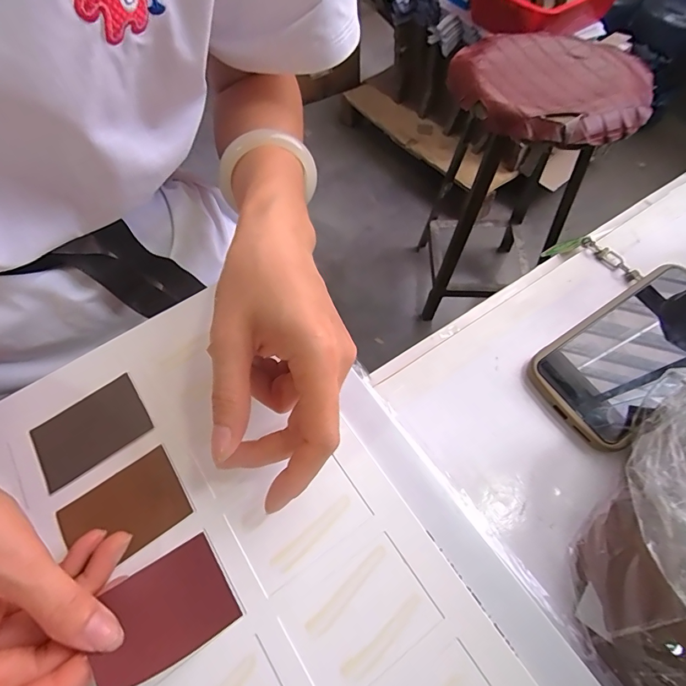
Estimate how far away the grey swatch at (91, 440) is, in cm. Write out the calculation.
Endpoints: (39, 463), (142, 402)
Physical size ≈ 7.7 cm
Apparent size = √((142 − 39)² + (463 − 402)²) = 120 px
Focal length ≈ 410 px
Distance from the camera = focal length × physical size ÷ apparent size = 410 × 7.7 ÷ 120 = 26.3 cm
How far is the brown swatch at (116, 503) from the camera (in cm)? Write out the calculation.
Endpoints: (67, 547), (178, 477)
Physical size ≈ 7.5 cm
Apparent size = √((178 − 67)² + (547 − 477)²) = 131 px
Distance from the camera = focal length × physical size ÷ apparent size = 410 × 7.5 ÷ 131 = 23.5 cm
